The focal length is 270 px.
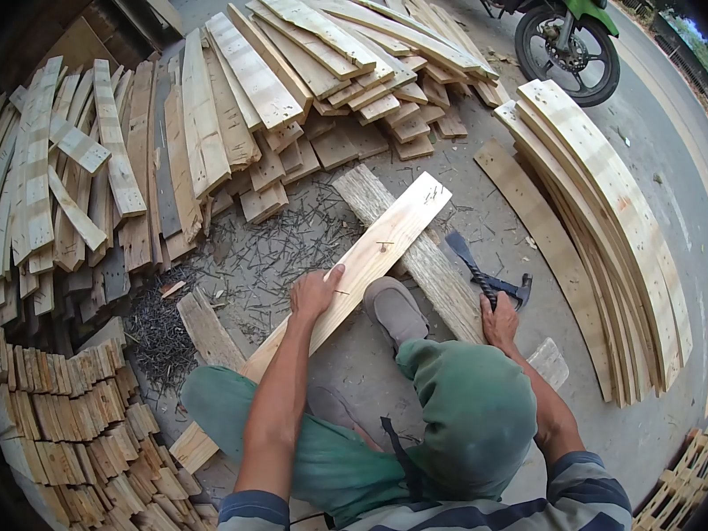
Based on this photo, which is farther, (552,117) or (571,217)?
(571,217)

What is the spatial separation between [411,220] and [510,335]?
34.2 cm

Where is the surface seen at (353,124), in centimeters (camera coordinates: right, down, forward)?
(-0.3, -41.2, 72.3)

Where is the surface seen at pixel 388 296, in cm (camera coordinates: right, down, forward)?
(6.9, 6.2, 53.7)

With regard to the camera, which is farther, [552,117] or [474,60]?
[474,60]

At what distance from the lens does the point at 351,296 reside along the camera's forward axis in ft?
1.833

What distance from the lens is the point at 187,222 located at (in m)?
0.644

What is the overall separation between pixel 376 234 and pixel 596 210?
573mm

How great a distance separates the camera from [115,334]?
0.553 meters

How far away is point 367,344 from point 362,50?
0.746m

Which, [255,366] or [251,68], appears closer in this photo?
[255,366]

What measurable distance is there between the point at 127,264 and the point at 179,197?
249 millimetres

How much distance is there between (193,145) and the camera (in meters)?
0.599

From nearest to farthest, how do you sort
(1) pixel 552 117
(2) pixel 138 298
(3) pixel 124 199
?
(1) pixel 552 117
(3) pixel 124 199
(2) pixel 138 298

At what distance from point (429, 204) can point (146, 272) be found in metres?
0.801

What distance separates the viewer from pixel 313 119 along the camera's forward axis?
66.6 cm

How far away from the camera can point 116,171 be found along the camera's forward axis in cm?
56.3

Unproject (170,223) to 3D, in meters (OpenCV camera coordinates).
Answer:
(-0.546, -0.126, 0.668)

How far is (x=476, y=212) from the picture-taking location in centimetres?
71.1

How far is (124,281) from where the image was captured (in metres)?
0.603

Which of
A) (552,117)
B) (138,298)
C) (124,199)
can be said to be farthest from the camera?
(138,298)

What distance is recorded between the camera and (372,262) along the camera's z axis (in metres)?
0.571

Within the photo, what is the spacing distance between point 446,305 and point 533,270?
1.154 feet
